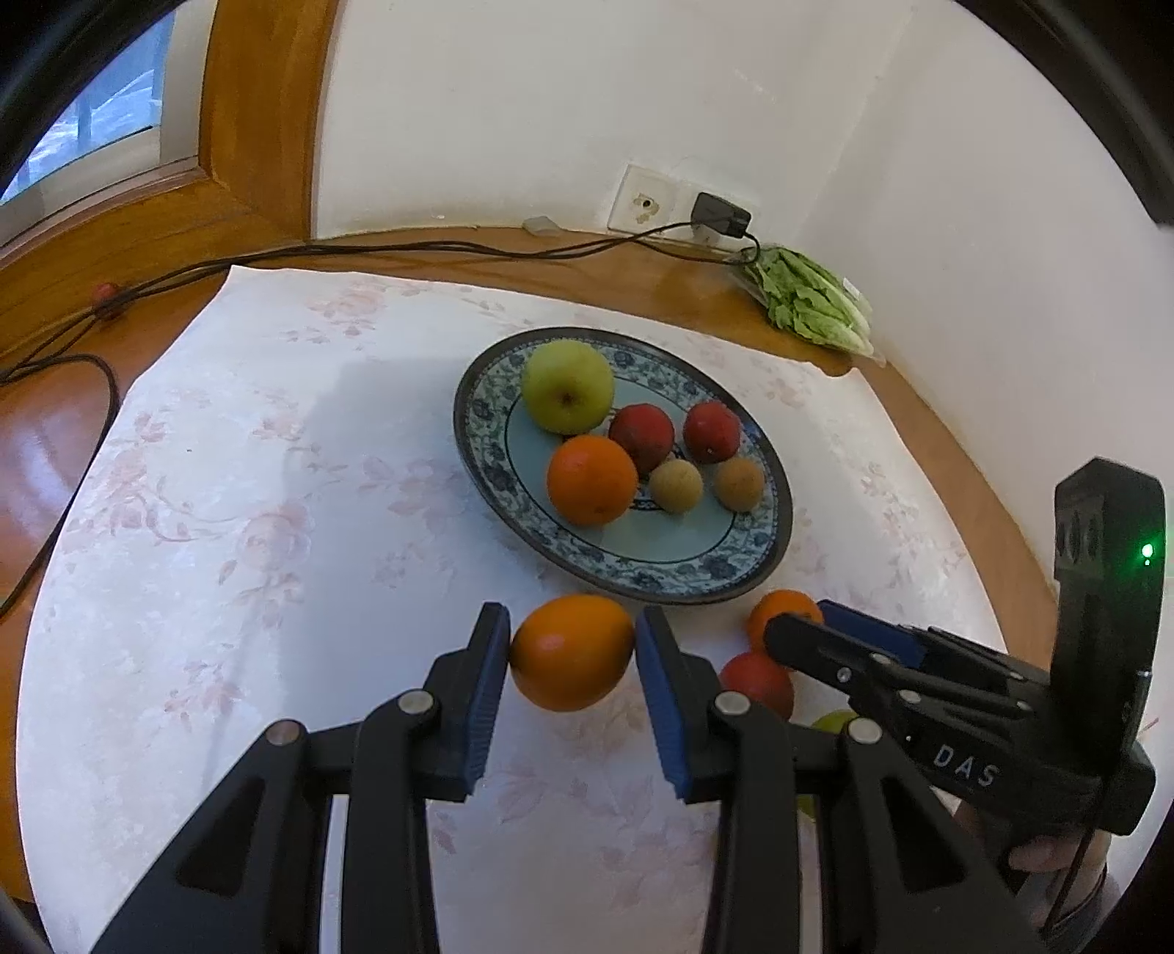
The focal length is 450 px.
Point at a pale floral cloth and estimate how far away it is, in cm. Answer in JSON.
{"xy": [279, 538], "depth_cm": 14.5}
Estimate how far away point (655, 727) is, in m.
0.089
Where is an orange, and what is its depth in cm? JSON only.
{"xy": [572, 647], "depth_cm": 11.0}
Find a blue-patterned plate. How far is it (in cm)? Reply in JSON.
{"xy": [711, 555], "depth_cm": 19.4}
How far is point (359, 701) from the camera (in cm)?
12.3
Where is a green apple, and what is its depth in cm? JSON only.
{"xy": [569, 382], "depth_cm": 18.8}
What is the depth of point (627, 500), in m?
0.175
